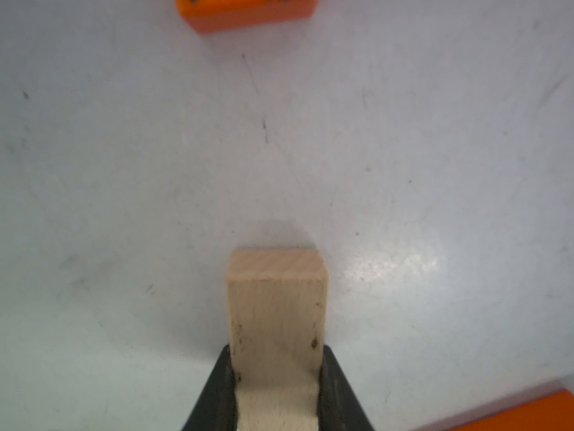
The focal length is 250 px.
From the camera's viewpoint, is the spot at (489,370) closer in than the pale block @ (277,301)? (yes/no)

no

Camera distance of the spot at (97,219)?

7.0 cm

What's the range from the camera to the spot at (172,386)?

9.8 cm

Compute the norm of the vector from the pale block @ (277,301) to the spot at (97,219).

5.8 cm

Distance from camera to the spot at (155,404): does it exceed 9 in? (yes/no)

no

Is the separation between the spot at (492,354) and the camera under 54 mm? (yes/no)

no

